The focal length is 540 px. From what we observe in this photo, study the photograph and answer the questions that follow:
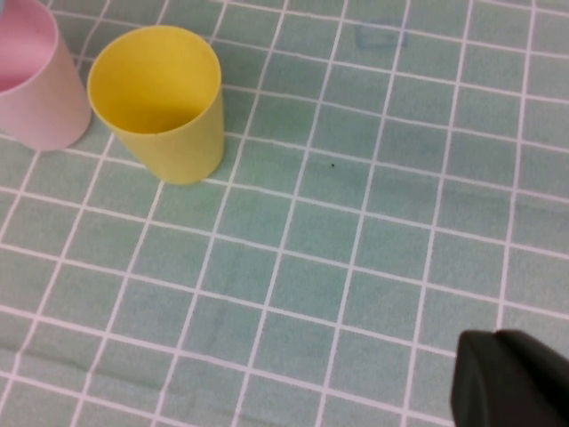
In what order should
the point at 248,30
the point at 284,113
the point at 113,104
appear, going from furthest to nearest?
the point at 248,30 → the point at 284,113 → the point at 113,104

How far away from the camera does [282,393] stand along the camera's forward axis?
1.087 ft

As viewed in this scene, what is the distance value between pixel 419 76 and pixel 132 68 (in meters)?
0.21

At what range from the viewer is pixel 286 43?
428mm

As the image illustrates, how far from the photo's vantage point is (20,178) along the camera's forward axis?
0.39 metres

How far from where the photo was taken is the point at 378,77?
413 mm

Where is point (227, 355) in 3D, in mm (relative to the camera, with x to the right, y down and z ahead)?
(-32, 86, 341)

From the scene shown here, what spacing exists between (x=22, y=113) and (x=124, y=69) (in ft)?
0.23

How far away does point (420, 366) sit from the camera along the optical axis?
1.096 ft

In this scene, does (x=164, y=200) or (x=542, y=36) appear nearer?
(x=164, y=200)

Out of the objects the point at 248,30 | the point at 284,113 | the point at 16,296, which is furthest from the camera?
the point at 248,30

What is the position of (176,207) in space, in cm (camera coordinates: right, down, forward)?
(-7.1, -0.9, 37.8)

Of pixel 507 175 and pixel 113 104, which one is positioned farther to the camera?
pixel 507 175

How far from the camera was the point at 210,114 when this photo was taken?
1.031ft

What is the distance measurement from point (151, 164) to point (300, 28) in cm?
17.6

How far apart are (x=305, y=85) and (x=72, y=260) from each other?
212 millimetres

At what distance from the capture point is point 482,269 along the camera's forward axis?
1.165 feet

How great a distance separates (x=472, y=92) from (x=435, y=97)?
0.093 feet

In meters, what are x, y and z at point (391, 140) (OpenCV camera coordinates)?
(0.083, -0.059, 0.392)

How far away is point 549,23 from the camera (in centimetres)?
42.8

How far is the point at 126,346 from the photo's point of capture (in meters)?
0.35

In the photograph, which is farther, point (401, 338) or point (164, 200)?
point (164, 200)

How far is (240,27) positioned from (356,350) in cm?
26.9
